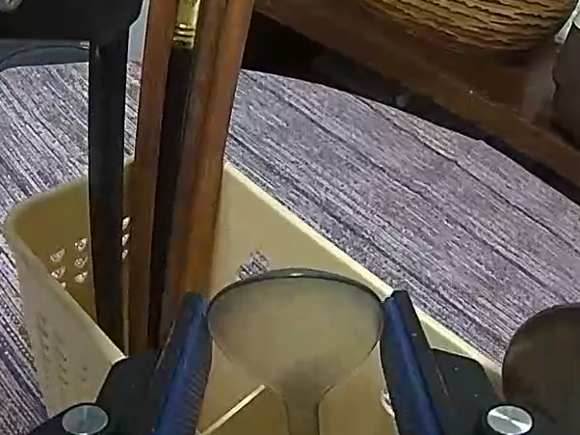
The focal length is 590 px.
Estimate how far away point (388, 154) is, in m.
0.51
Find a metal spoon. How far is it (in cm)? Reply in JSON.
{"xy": [294, 319], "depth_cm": 11.4}
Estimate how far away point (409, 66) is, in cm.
70.7
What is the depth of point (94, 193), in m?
0.14
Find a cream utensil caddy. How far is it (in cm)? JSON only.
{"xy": [64, 297], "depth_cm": 12.5}
